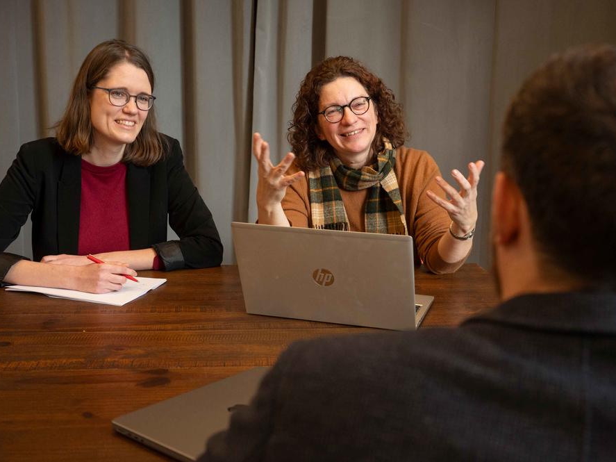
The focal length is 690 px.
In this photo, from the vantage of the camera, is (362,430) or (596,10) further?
(596,10)

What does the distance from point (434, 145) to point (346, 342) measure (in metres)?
2.76

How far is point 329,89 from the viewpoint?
2237 mm

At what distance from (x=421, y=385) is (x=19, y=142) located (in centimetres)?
307

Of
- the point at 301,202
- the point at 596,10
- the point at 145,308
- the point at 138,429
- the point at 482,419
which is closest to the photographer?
the point at 482,419

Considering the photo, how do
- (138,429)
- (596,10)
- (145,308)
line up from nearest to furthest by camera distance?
1. (138,429)
2. (145,308)
3. (596,10)

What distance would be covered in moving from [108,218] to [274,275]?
103 centimetres

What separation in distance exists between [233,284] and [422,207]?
72 cm

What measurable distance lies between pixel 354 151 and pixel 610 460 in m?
1.72

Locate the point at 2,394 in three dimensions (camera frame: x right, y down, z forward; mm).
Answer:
(-474, 254, 1071)

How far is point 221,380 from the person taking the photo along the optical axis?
1.09 metres

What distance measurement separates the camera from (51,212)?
2.20m

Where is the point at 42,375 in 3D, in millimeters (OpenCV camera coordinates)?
(-444, 242, 1155)

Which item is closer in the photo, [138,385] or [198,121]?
[138,385]

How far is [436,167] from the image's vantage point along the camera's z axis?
7.49 ft

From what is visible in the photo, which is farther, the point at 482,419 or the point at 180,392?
the point at 180,392

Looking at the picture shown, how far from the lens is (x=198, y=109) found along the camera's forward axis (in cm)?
322

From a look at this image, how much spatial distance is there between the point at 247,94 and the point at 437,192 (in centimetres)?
138

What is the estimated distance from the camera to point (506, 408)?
21.8 inches

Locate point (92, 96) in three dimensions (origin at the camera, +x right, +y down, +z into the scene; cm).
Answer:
(-69, -43, 223)

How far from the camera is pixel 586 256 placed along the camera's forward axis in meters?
0.56

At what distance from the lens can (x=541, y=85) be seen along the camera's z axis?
1.85 feet

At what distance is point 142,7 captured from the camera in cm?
313
